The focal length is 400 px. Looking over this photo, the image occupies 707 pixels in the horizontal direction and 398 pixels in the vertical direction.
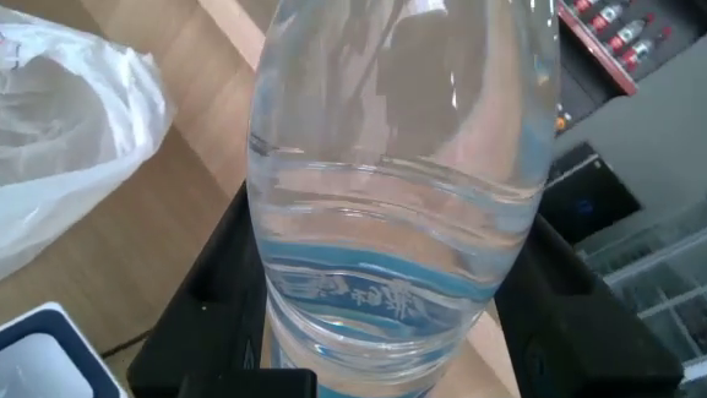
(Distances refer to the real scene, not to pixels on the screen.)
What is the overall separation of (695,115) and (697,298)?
4.242 feet

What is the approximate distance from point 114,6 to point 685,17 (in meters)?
1.926

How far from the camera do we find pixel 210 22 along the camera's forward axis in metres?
0.494

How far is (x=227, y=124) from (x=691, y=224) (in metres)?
4.093

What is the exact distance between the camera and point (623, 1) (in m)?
1.625

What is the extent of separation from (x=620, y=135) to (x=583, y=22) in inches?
88.00

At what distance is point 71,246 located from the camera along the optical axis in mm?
366

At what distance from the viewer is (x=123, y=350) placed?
1.145ft

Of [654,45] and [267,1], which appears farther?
[654,45]

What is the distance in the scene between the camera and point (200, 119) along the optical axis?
536 millimetres

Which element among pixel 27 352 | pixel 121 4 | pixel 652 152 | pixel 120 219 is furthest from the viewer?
pixel 652 152

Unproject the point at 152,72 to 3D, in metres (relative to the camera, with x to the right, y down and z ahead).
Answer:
(-0.195, -0.122, 0.379)

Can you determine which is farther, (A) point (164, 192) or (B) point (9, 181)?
(A) point (164, 192)

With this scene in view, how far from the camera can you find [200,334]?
0.074m

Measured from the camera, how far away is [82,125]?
391 millimetres

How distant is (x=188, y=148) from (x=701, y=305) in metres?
3.658

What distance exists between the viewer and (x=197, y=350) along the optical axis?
0.234ft

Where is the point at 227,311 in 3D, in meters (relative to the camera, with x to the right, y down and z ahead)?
(-0.025, 0.023, 0.079)

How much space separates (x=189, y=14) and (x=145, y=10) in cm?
7.7

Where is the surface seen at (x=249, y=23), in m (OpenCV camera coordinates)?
(-0.081, -0.136, 0.307)

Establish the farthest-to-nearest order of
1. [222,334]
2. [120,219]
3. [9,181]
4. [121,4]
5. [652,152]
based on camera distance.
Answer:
[652,152] → [121,4] → [120,219] → [9,181] → [222,334]

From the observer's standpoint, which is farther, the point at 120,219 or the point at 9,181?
the point at 120,219

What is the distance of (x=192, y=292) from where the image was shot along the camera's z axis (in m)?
0.082
